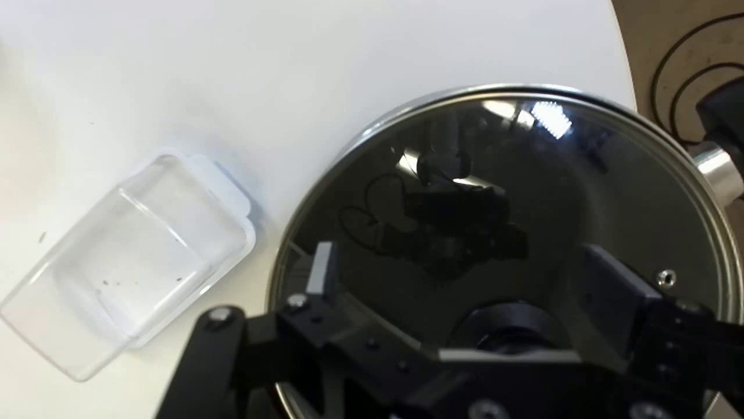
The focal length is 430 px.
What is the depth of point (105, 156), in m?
0.331
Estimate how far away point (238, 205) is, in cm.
33.2
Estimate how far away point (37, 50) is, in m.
0.312
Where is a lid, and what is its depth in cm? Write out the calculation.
Pixel: (164, 234)
Opposite edges: (36, 350), (227, 178)
Span in the image = sqrt((227 - 36)**2 + (350 - 178)**2) = 257 px
Physical span ~ 19.4 cm
Depth = focal length * physical span / span in the image = 430 * 19.4 / 257 = 32.5 cm
